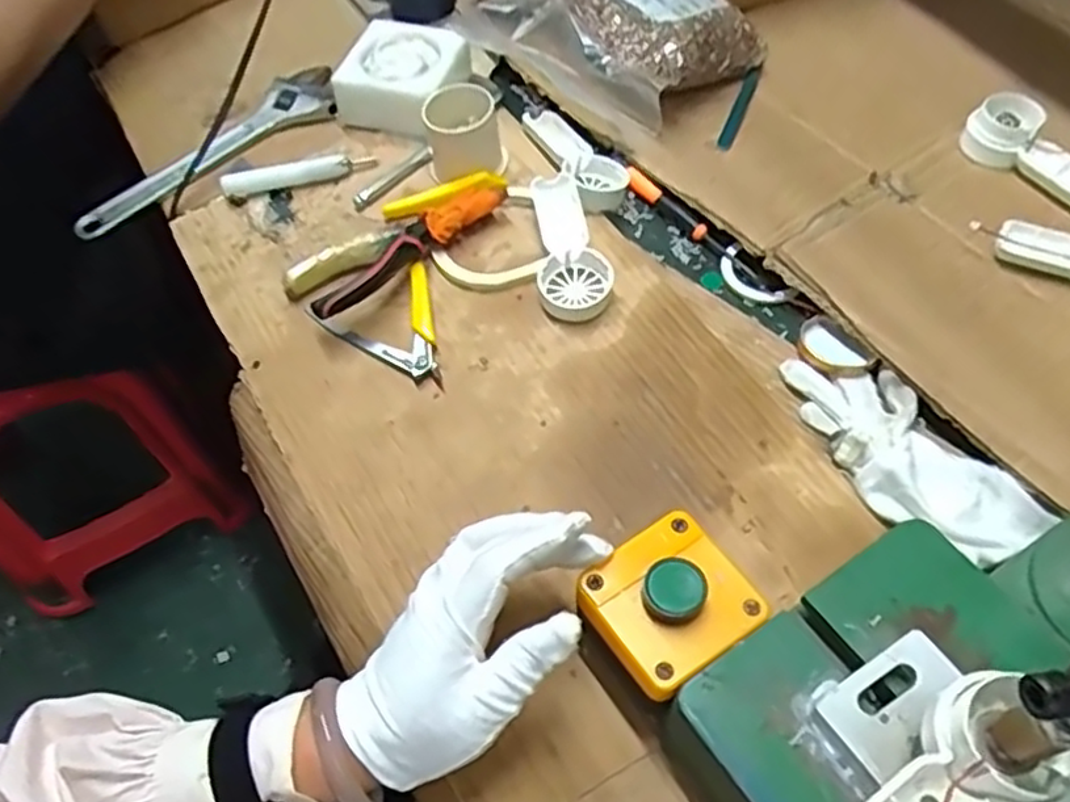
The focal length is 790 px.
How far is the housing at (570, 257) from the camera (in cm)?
53.4
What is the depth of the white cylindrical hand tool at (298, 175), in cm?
58.8
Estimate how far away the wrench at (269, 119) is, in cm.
60.4
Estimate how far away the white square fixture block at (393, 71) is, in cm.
61.3
